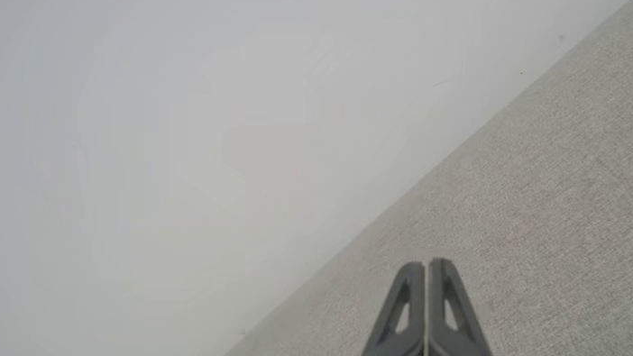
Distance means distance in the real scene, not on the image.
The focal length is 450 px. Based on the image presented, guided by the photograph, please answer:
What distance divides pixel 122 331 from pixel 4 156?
0.333 metres

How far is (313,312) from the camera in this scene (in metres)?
0.442

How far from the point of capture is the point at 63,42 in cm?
58.3

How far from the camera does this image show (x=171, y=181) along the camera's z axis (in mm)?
692

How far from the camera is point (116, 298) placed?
768mm

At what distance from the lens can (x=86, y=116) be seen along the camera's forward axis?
0.628 meters

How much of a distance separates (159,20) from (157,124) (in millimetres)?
135

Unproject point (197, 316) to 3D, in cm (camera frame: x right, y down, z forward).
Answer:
(-19.3, 23.2, 80.0)

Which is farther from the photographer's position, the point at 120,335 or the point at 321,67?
the point at 120,335

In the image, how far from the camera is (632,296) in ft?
0.568

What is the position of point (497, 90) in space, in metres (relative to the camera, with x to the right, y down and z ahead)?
(0.250, -0.124, 0.593)

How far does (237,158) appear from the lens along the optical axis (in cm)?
67.0

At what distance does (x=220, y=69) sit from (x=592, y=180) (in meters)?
0.492

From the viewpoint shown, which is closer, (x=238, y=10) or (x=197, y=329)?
(x=238, y=10)

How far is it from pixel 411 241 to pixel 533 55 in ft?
1.206

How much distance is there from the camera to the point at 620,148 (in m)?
0.235

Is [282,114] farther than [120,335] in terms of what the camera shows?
No

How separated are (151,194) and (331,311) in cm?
39.1

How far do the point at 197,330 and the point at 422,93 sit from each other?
550 mm

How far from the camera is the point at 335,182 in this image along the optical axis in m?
0.674

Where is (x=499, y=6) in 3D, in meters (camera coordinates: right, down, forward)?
(0.233, -0.223, 0.549)
